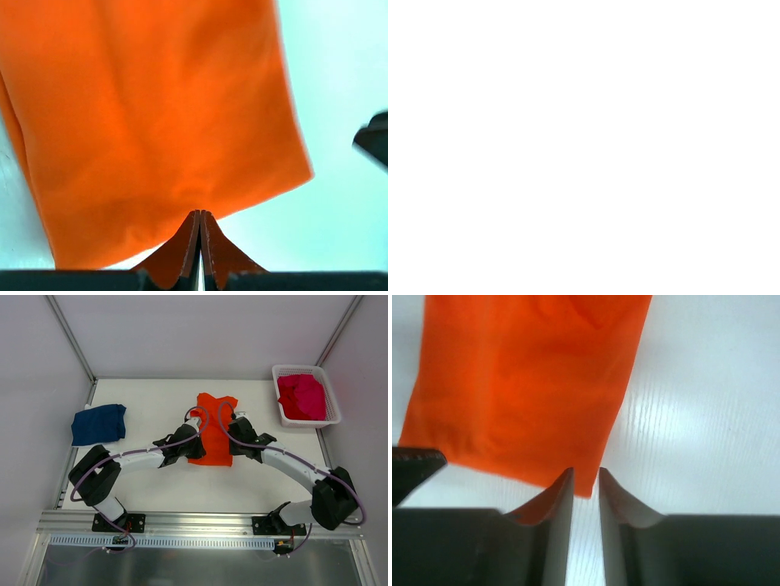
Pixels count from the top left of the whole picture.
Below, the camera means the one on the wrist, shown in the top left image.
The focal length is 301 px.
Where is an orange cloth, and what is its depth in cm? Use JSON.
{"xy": [148, 109], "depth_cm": 17.9}
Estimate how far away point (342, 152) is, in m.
0.288
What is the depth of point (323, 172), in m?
0.278
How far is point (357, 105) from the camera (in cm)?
29.1
